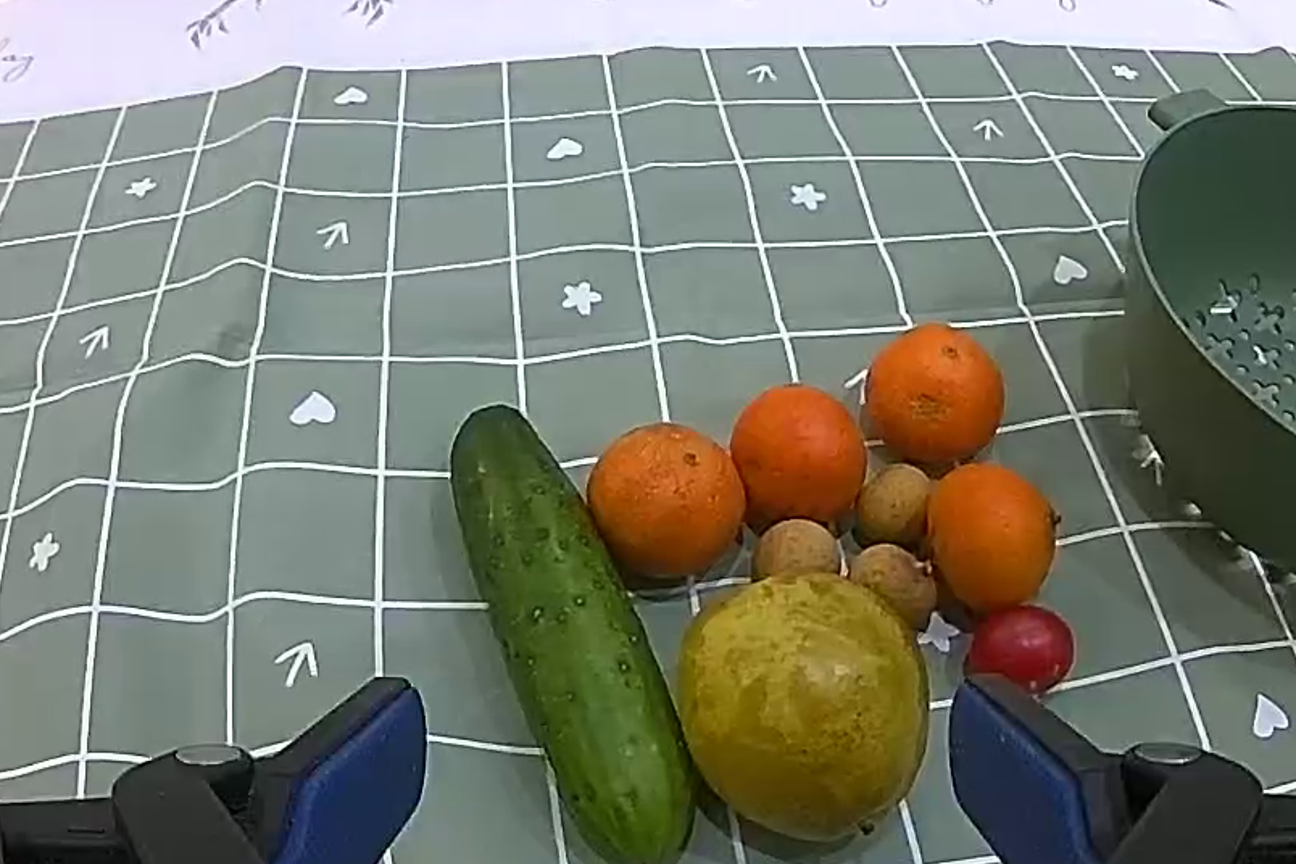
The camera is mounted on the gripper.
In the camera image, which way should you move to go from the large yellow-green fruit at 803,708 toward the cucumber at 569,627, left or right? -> left
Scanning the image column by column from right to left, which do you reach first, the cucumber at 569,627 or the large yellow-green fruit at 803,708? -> the large yellow-green fruit
